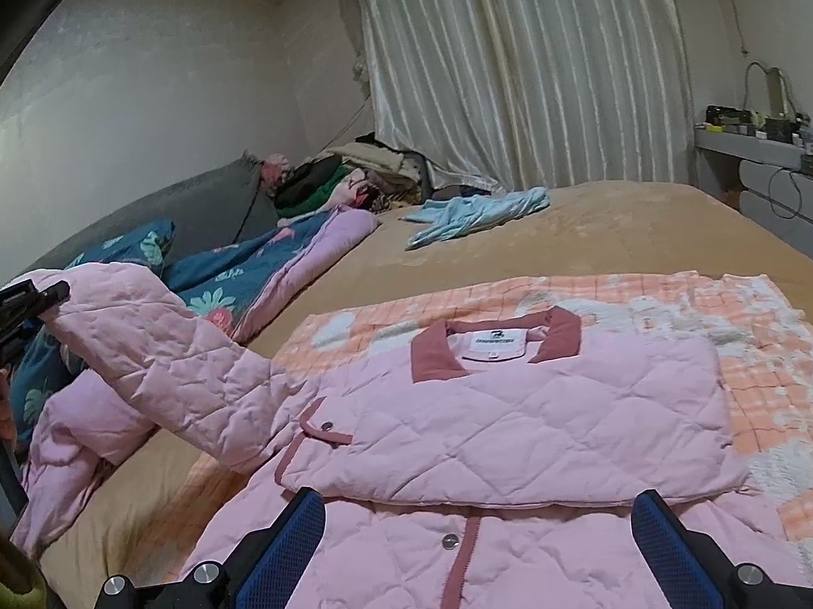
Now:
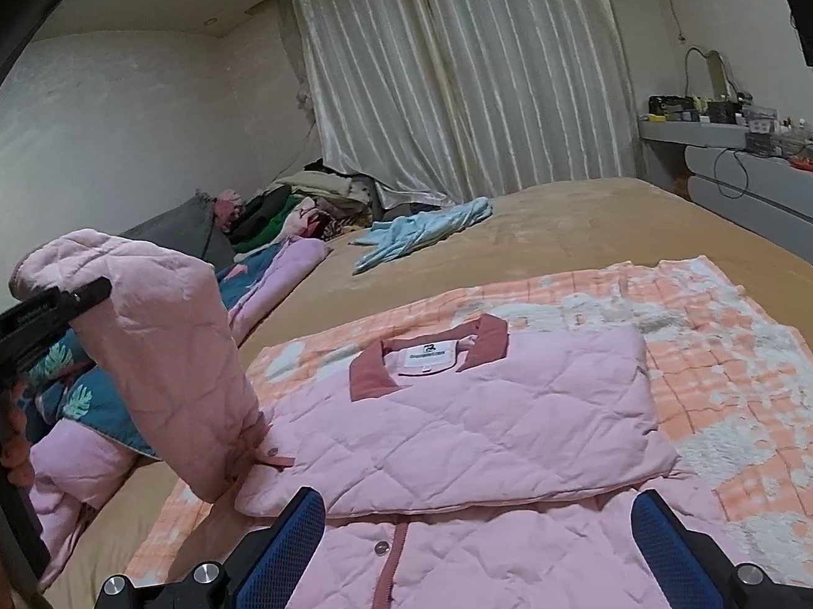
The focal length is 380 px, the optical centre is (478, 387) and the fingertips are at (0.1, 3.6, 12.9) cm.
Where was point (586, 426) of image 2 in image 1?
[670, 434]
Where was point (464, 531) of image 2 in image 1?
[542, 530]
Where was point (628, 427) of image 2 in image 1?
[708, 439]
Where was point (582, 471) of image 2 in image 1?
[665, 479]
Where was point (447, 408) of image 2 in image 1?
[526, 400]
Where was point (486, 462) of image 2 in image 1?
[570, 460]
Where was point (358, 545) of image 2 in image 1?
[423, 537]
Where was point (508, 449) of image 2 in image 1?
[591, 449]
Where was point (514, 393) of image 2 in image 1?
[597, 393]
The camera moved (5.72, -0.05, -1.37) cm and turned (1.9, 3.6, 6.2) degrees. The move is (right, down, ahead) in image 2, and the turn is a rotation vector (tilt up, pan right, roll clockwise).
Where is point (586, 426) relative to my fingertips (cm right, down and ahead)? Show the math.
Match in image 1: (670, 434)
Lens distortion: too large to triangulate
Depth: about 32.3 cm
Right of the camera: about 9.5 cm
Down from the camera: about 3.4 cm
Offset = (right, down, depth) - fingertips = (9.5, 3.4, 32.3) - (0.1, 3.6, 12.9) = (9.4, -0.2, 19.4) cm
Between the fingers? no
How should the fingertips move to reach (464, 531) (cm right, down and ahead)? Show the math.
Match in image 1: (542, 530)
Lens distortion: too large to triangulate
Depth: about 30.0 cm
Right of the camera: about -1.1 cm
Down from the camera: about 11.9 cm
Offset = (right, down, depth) - fingertips = (-1.1, 11.9, 30.0) - (0.1, 3.6, 12.9) = (-1.2, 8.3, 17.1) cm
Between the fingers? no
